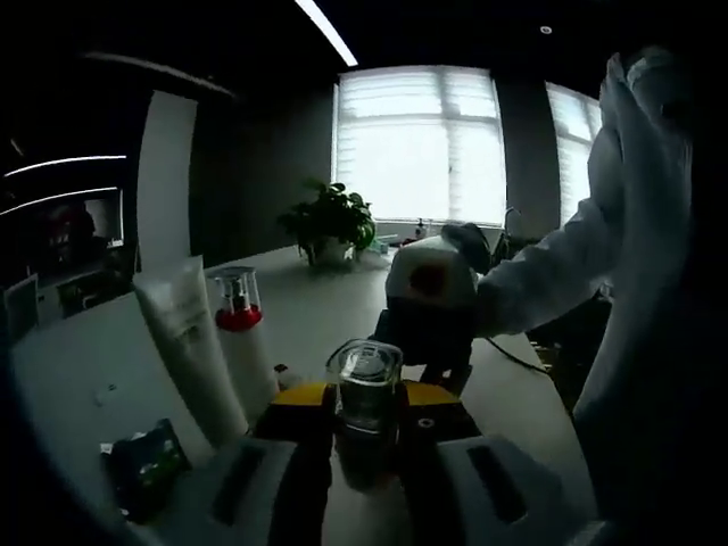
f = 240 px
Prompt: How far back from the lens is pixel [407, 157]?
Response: The depth is 2.16 metres.

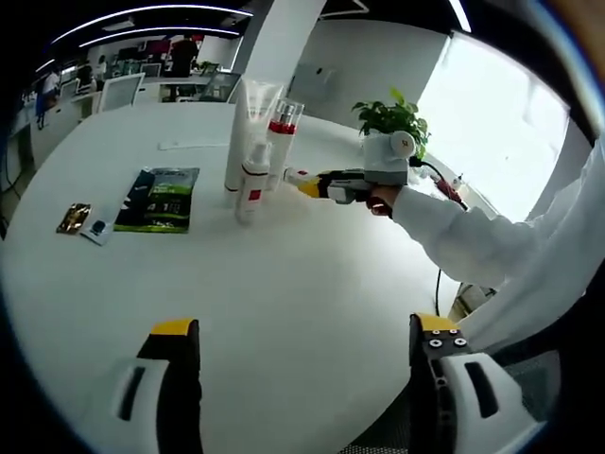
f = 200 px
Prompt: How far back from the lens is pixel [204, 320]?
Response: The depth is 0.16 metres.

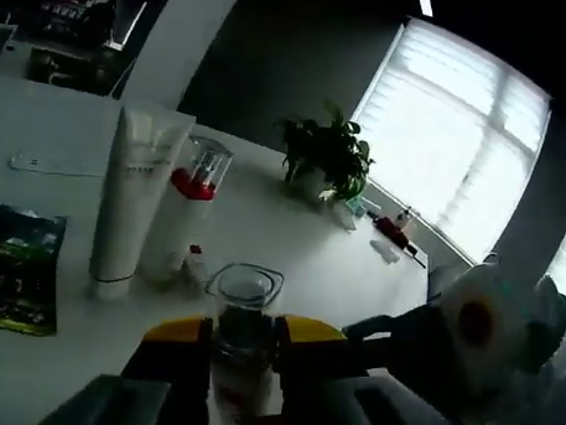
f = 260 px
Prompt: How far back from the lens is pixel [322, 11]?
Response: The depth is 2.35 metres.

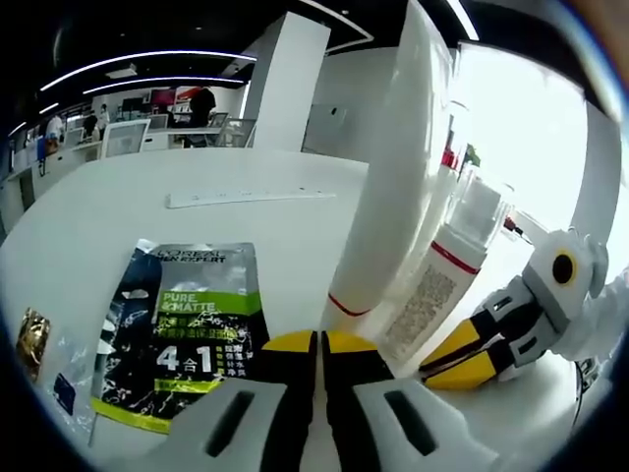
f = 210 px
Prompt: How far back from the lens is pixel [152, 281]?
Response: The depth is 0.12 metres.

